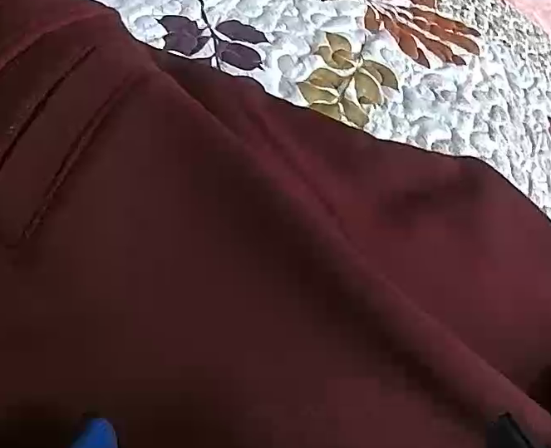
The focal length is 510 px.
Which of point 150,147 and point 494,300 is the camera farther from?
Point 494,300.
dist point 494,300 to point 299,245?
0.096 metres.
Which is more close to camera, point 520,210 or point 299,245?
Point 299,245.
What depth does the camera see point 516,22 at?
0.502 metres.
Let me know the depth of point 472,219.
0.219 metres.
What's the distance to point 134,2 from the camera position?
0.255 metres.
How long would a straight line from point 472,219 to point 134,2 be?
0.208 metres.
How much is the distance from point 520,210 to point 516,22?
0.380 metres.
